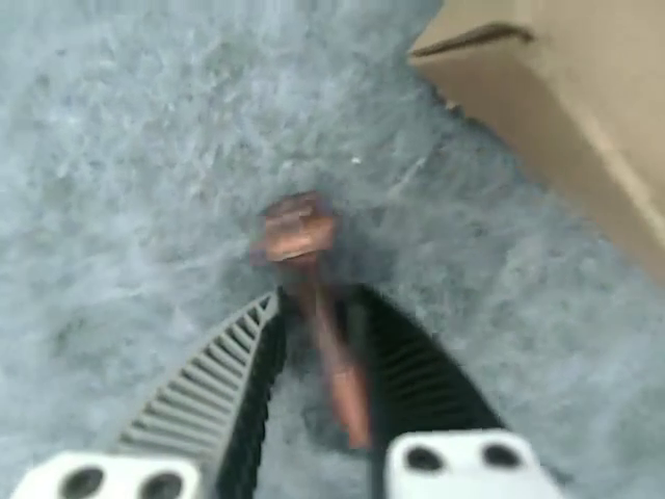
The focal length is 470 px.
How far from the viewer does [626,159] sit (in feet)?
0.246

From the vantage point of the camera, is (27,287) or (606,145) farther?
(27,287)

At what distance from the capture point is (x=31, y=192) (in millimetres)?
102

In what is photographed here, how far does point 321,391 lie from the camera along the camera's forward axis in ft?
0.414

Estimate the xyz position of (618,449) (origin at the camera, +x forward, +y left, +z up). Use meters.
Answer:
(0.149, -0.091, -0.063)

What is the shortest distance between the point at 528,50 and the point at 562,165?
36mm

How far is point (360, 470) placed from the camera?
135mm

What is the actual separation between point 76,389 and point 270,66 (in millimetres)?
90

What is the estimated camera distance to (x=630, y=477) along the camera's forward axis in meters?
0.153

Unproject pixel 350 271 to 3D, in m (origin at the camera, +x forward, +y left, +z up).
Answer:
(0.119, -0.005, -0.005)

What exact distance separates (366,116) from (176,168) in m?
0.045

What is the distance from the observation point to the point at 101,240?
0.107 m

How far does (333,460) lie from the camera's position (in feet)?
0.434

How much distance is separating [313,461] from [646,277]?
107 millimetres

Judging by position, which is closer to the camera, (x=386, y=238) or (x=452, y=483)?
(x=452, y=483)

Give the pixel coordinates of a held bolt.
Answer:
(296, 232)

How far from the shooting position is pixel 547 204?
12.1 cm

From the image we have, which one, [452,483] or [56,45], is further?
[56,45]
